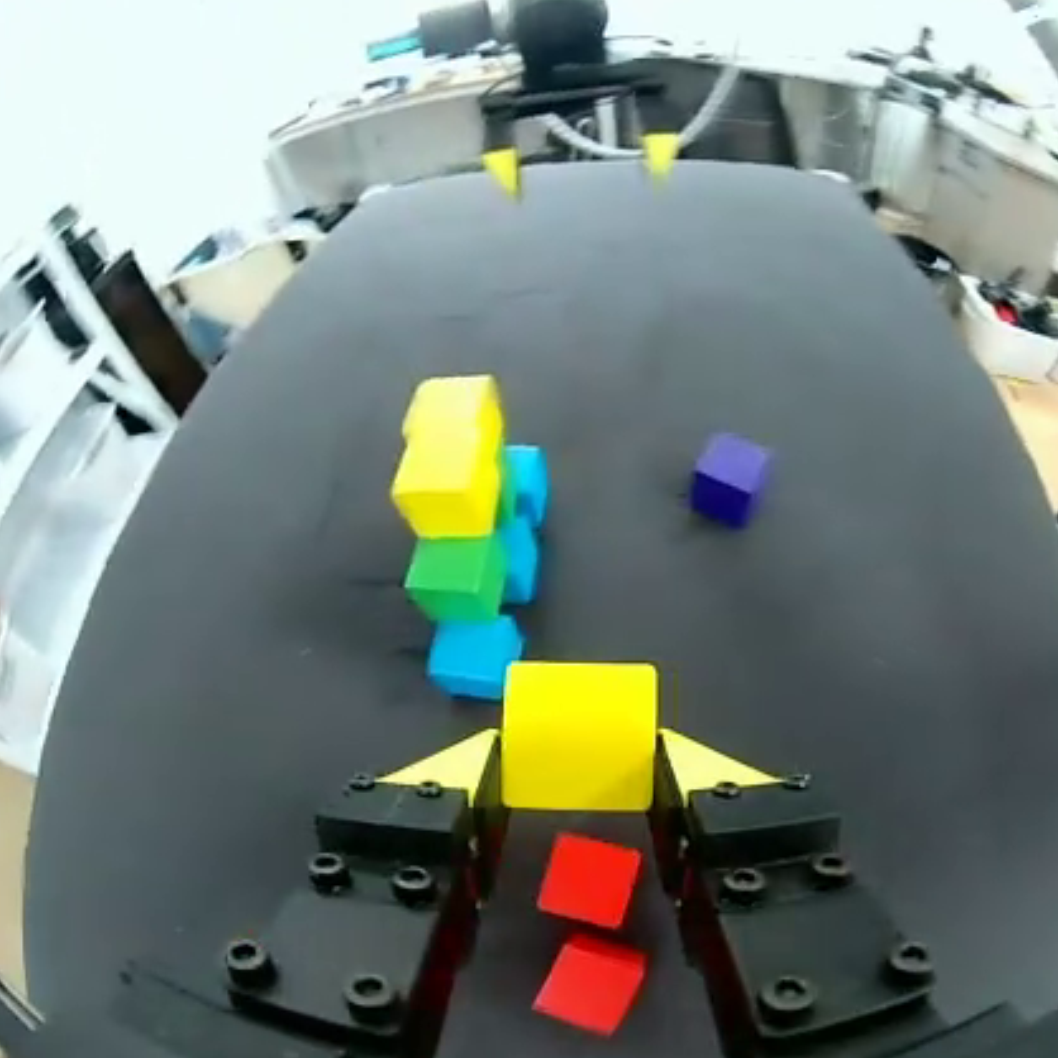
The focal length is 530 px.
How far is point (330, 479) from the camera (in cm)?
31.2
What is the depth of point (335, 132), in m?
2.165
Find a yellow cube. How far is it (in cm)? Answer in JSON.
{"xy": [578, 720], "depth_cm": 10.8}
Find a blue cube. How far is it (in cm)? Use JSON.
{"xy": [469, 656], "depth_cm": 20.8}
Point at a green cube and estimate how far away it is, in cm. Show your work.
Pixel: (454, 575)
Edges: (453, 540), (458, 618)
Span in the image = √((458 − 453)² + (618 − 540)²) = 78 px
Actual span ≈ 3.1 cm
Depth = focal length × actual span ÷ span in the image = 530 × 3.1 ÷ 78 = 21.1 cm
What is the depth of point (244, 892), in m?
0.176
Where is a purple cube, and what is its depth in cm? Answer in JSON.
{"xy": [730, 474], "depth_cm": 24.6}
